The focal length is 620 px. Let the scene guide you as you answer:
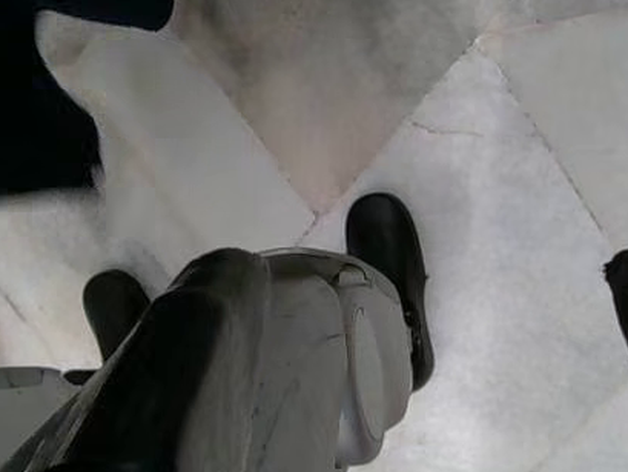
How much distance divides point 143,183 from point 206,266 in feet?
1.98

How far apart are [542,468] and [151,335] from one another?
25.99 inches

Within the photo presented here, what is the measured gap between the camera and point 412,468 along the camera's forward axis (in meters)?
0.67

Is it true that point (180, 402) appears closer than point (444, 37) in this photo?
Yes

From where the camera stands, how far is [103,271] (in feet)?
2.25

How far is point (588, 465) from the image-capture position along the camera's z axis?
62.5cm

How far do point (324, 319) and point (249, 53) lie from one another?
430mm

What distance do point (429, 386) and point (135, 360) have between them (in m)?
0.61

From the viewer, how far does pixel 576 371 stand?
2.004ft

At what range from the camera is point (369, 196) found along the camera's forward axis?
0.60 meters

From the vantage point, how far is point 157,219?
2.204 feet

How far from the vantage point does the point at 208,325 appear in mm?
74

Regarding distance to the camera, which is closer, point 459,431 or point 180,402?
point 180,402

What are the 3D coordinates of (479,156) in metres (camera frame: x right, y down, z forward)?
(0.162, -0.078, 0.593)

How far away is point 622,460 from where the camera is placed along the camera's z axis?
616 mm

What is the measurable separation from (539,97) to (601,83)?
57mm

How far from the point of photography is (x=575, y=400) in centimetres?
61.6

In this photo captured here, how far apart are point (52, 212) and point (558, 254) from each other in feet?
1.75

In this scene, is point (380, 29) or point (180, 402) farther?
point (380, 29)

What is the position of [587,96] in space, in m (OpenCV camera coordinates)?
(0.257, -0.131, 0.563)

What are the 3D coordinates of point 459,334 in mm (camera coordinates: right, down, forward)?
(149, 99, 630)
